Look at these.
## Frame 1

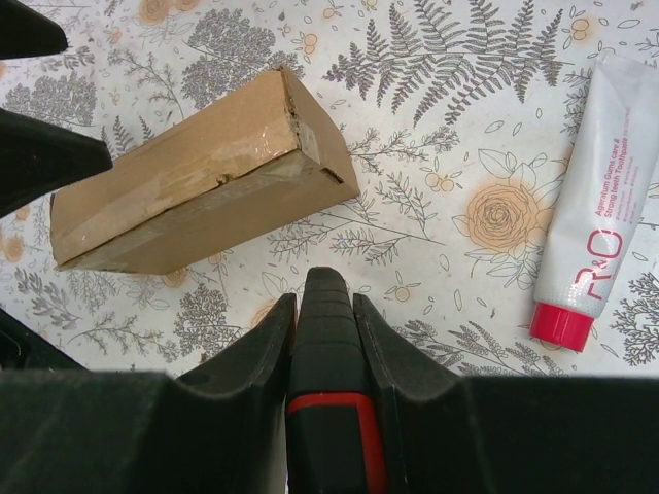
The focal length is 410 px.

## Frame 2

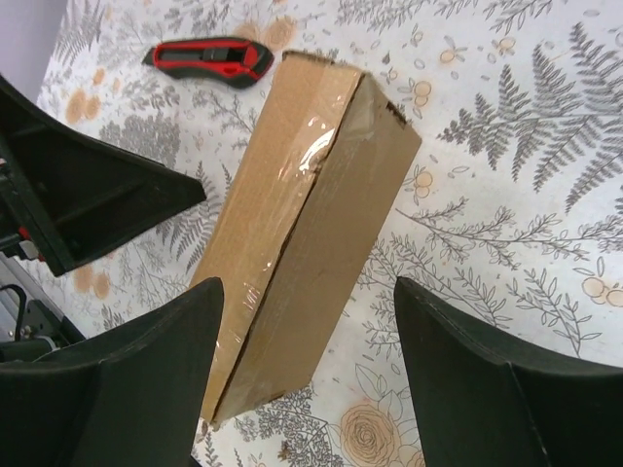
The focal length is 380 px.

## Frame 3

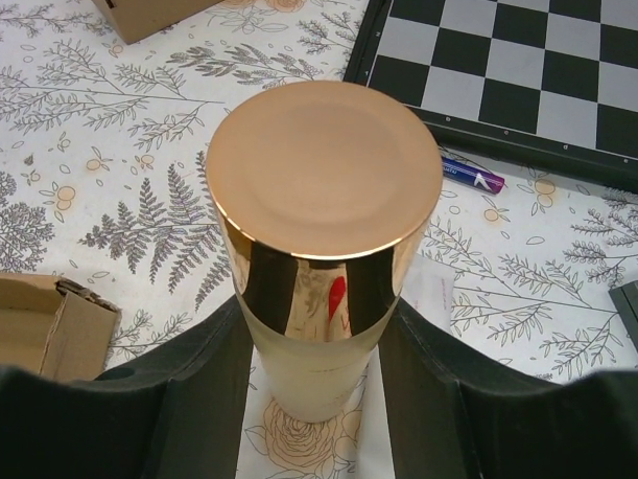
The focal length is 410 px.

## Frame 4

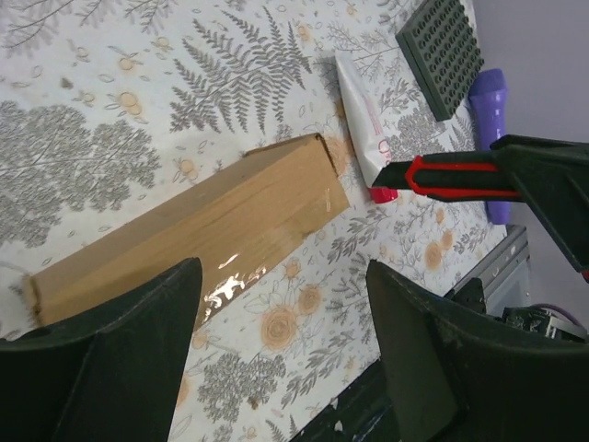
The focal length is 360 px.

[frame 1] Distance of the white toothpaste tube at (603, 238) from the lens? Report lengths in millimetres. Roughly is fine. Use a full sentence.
The depth of the white toothpaste tube at (603, 238) is 203 mm.
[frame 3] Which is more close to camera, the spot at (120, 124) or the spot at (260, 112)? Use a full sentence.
Depth-wise, of the spot at (120, 124) and the spot at (260, 112), the nearer is the spot at (260, 112).
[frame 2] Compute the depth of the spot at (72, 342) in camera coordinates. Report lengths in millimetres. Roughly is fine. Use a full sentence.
The camera depth at the spot at (72, 342) is 423 mm.
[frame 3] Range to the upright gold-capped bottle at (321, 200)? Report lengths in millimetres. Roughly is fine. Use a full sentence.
From the lens, the upright gold-capped bottle at (321, 200) is about 63 mm away.
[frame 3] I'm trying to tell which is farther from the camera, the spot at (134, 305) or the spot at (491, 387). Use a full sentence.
Between the spot at (134, 305) and the spot at (491, 387), the greater distance from the camera belongs to the spot at (134, 305).
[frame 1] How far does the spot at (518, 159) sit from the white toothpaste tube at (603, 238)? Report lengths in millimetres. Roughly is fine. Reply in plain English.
Straight-line distance, the white toothpaste tube at (603, 238) to the spot at (518, 159): 70 mm.
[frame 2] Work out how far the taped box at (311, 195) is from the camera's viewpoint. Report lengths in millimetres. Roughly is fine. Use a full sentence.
The taped box at (311, 195) has a depth from the camera of 170 mm.
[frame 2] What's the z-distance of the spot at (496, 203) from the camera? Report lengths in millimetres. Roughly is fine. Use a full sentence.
The z-distance from the camera to the spot at (496, 203) is 214 mm.
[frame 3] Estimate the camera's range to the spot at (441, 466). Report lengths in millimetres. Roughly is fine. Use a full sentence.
The depth of the spot at (441, 466) is 69 mm.
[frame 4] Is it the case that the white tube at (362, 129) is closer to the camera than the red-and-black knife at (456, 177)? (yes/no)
No.
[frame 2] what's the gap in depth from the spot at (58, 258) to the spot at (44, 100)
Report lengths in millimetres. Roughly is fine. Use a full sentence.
Subtracting the depth of the spot at (58, 258) from that of the spot at (44, 100) gives 362 mm.
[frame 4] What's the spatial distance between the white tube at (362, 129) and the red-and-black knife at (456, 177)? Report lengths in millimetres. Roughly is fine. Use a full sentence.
The distance of the white tube at (362, 129) from the red-and-black knife at (456, 177) is about 154 mm.
